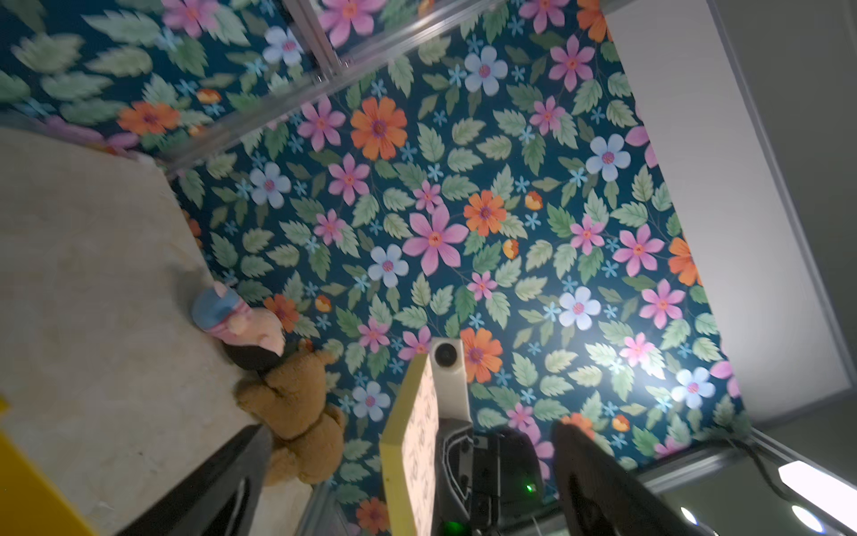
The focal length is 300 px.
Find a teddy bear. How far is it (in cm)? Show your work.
Position in the image: (287, 399)
Opposite edges: (280, 364), (321, 481)
Apparent size = √((321 - 280)² + (481 - 364)²) = 124 px
Real size ≈ 23.7 cm
Distance from the camera = focal length · real size / apparent size = 300 · 23.7 / 124 = 57.3 cm
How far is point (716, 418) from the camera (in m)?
0.683
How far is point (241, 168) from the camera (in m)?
0.639
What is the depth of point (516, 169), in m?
0.631
